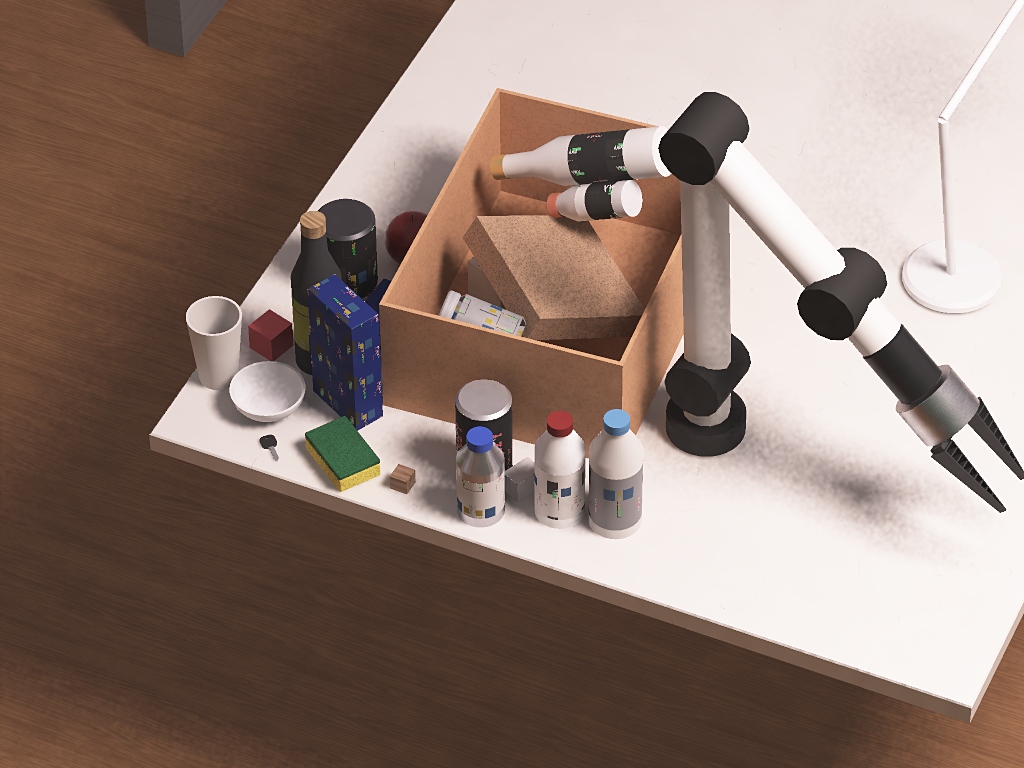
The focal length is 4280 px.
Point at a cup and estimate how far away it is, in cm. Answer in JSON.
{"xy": [215, 339], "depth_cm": 505.3}
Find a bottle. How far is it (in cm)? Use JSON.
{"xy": [559, 473], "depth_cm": 490.0}
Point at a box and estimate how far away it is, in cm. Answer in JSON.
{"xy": [554, 276], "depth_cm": 509.1}
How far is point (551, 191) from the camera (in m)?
5.332
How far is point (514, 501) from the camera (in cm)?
499.8
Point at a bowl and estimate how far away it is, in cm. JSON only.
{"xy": [267, 391], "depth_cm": 512.0}
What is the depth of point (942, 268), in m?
5.239
